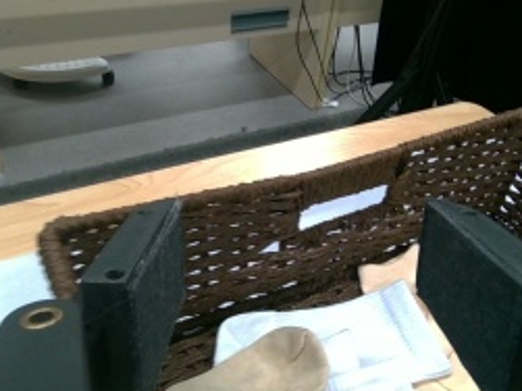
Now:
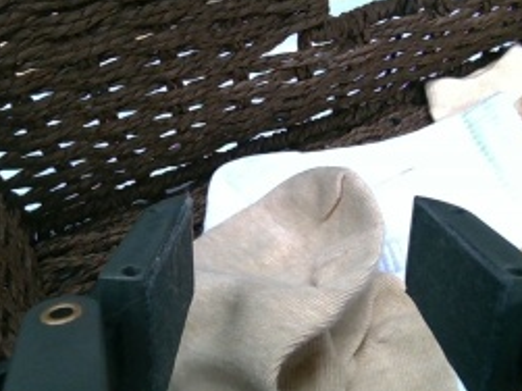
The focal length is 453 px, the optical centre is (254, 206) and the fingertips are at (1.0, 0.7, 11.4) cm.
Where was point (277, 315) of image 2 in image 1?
out of view
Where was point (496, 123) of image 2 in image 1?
[400, 300]
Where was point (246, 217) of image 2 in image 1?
[243, 355]
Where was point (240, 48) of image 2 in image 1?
[245, 250]
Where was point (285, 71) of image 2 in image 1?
[271, 261]
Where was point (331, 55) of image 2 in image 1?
[299, 253]
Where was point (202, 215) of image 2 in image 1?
[211, 352]
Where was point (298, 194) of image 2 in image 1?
[276, 343]
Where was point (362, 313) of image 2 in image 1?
out of view
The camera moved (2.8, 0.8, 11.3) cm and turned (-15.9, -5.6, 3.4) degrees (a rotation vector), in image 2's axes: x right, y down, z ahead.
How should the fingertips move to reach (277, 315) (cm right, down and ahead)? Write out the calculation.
Match in image 1: out of view, so can't triangulate
Depth by eye ≈ 11.2 cm
Right of the camera = (x - centre x) · depth / focal length = (277 - 254) · 11.2 / 453 = 0.6 cm
Down from the camera = (y - centre y) · depth / focal length = (315 - 206) · 11.2 / 453 = 2.7 cm
From the fingertips = (right, down, depth) - fingertips = (0.6, 2.7, 11.2) - (1.0, 0.7, 11.4) = (-0.4, 2.0, -0.2) cm
Between the fingers? no
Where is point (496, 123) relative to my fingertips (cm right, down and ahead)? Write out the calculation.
Match in image 1: (400, 300)
Lens distortion: small
Corrected for the turn = (400, 300) rotated by (15.9, 5.6, -3.4) degrees = (450, 164)
Disparity in x = 450 - 496 = -46 px
Pixels from centre = 450 - 254 = 196 px
Depth = (focal length · move right - pixels from centre · move ahead) / disparity = (453 · 2.8 - 196 · 11.3) / (-46) = (1268.4 - 2214.8) / (-46) = -946.4 / (-46) = 20.6 cm
Right of the camera = (x - centre x) · depth / focal length = (496 - 254) · 20.6 / 453 = 11.0 cm
Down from the camera = (y - centre y) · depth / focal length = (123 - 206) · 20.6 / 453 = -3.8 cm
From the fingertips = (right, down, depth) - fingertips = (11.0, -3.8, 20.6) - (1.0, 0.7, 11.4) = (10.0, -4.5, 9.2) cm
Between the fingers? no
